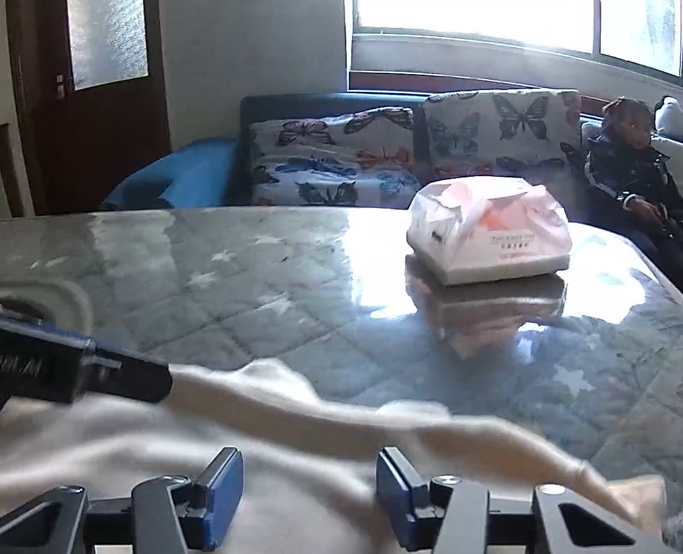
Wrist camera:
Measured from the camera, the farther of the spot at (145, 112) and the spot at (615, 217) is the spot at (145, 112).
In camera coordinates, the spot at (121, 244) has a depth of 0.5 metres.
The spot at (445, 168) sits 1.7 metres from the camera.
